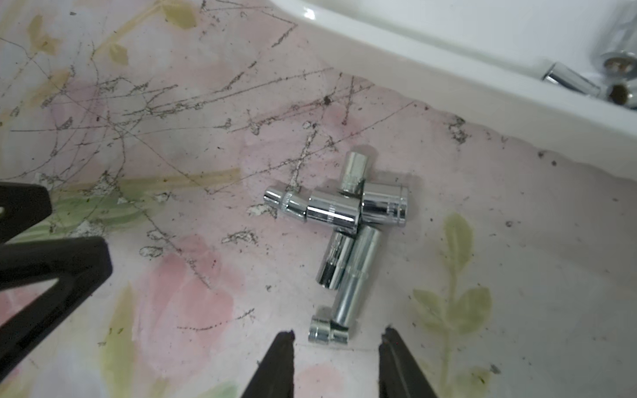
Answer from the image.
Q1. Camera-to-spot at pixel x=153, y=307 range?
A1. 17.9 cm

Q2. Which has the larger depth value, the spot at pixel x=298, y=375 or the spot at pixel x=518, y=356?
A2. the spot at pixel x=298, y=375

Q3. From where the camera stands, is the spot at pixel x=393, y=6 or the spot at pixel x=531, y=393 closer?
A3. the spot at pixel x=531, y=393

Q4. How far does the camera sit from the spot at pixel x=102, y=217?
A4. 19.2 cm

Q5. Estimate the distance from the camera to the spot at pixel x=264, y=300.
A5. 16.4 cm

